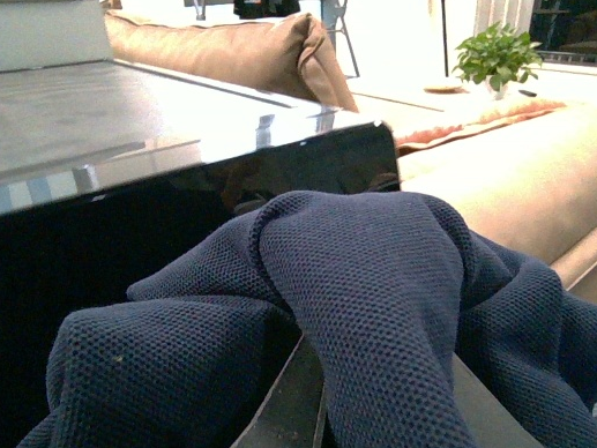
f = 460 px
> Range to pixel (446, 221) (mm)?
Around 92 millimeters.
> Depth reading at pixel (252, 313) (mm)?
The depth is 83 millimeters.
> Looking at this photo, what's the depth of pixel (126, 379) (mm)?
Maybe 67 millimeters.
> Depth reading at pixel (329, 335) (mm)?
Maybe 64 millimeters.
> From the camera's point of view, is pixel (86, 379) or pixel (299, 171) farther away?
It's pixel (299, 171).
